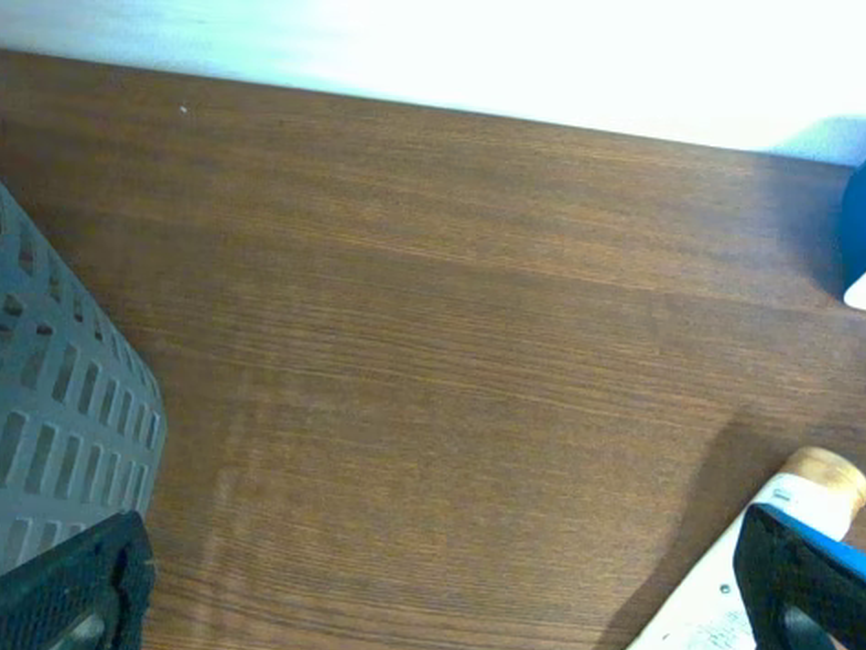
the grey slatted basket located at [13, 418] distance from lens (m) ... 0.222
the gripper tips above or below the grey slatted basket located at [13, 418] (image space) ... below
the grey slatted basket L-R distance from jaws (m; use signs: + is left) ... 0.163
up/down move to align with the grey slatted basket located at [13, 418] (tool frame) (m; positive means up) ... -0.055
